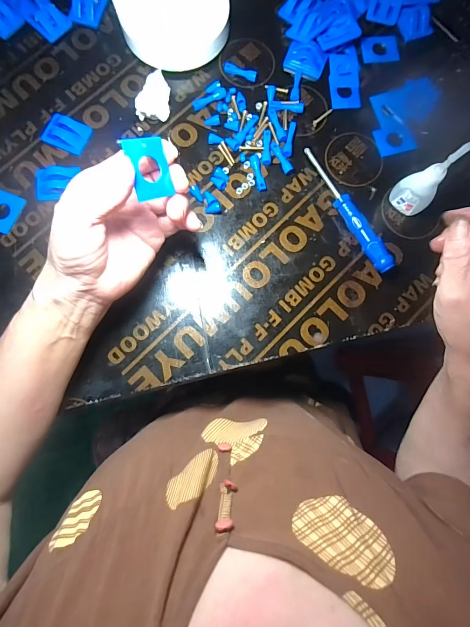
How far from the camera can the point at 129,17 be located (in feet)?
1.15

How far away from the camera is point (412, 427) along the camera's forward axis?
0.36 meters

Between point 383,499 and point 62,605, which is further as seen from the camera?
point 383,499

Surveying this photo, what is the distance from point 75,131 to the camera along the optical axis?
1.141 ft

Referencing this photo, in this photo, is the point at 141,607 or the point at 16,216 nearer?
the point at 141,607

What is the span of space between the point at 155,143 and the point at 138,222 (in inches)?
2.49

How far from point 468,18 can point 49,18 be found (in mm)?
474

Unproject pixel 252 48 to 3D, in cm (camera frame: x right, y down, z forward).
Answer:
(2.0, -30.4, 37.6)

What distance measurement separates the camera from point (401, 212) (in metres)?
0.34

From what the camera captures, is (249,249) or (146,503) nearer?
(146,503)

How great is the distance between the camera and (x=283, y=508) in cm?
22.0

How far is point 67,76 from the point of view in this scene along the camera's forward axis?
366mm

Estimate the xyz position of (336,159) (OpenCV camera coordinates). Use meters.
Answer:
(0.110, -0.166, 0.356)

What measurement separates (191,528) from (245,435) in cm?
9.0

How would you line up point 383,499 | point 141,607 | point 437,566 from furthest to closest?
point 383,499 > point 437,566 > point 141,607

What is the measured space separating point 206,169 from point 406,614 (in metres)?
0.38

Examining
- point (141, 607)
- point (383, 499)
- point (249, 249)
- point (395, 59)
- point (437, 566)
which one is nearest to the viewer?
point (141, 607)

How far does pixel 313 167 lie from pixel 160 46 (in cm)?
21.5

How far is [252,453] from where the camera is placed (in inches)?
10.48

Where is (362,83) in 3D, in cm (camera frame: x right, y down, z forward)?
(14.3, -25.8, 37.0)

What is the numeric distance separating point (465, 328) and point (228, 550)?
224 mm

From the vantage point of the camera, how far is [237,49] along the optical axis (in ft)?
1.23

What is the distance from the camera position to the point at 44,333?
0.25m
